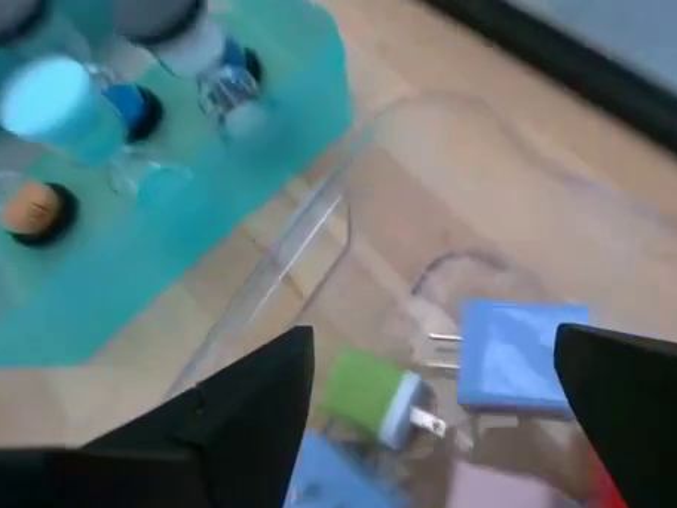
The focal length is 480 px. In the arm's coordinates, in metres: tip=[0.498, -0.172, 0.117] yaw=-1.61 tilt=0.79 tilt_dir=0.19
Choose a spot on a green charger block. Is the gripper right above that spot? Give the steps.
Green charger block: pixel (373, 391)
Where the gripper would land: (475, 401)
Gap right in the image ≈ -0.042 m
Gap up in the image ≈ 0.004 m
Image right, in the arm's axes = (cos(yaw), sin(yaw)) = (cos(-1.61), sin(-1.61)) = (-0.039, -0.999)
Image up, in the arm's axes = (-sin(yaw), cos(yaw)) = (0.999, -0.039)
Move = gap right × image right + gap up × image up = -0.042 × (-0.039, -0.999) + 0.004 × (0.999, -0.039) = (0.006, 0.042) m
New position = tip + move = (0.498, -0.172) + (0.006, 0.042) = (0.504, -0.130) m
Length of the move = √(0.006² + 0.042²) = 0.042 m
Lined up (within 0.02 m)? 0.042 ≥ 0.02, so no
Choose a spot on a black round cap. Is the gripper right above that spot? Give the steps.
Black round cap: pixel (152, 21)
Where the gripper would land: (475, 401)
Gap right in the image ≈ -0.131 m
Gap up in the image ≈ 0.162 m
Image right, in the arm's axes = (cos(yaw), sin(yaw)) = (cos(-1.61), sin(-1.61)) = (-0.039, -0.999)
Image up, in the arm's axes = (-sin(yaw), cos(yaw)) = (0.999, -0.039)
Move = gap right × image right + gap up × image up = -0.131 × (-0.039, -0.999) + 0.162 × (0.999, -0.039) = (0.167, 0.125) m
New position = tip + move = (0.498, -0.172) + (0.167, 0.125) = (0.665, -0.047) m
Length of the move = √(0.167² + 0.125²) = 0.209 m
Lined up (within 0.02 m)? 0.209 ≥ 0.02, so no
